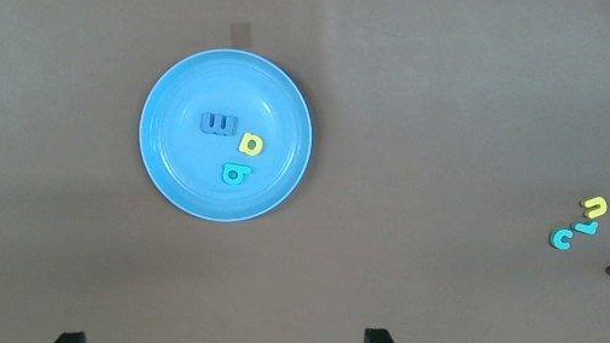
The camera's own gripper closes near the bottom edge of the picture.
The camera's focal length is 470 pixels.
> How should I move — left/right, up/down — so the gripper aims at the blue plate at 225,132? I need it in inches.
left: 1.1 inches; up: 2.5 inches
> Report the distance the blue plate at 225,132 lies ahead of the fingertips along the gripper's heading. I need it in inches.
15.5 inches
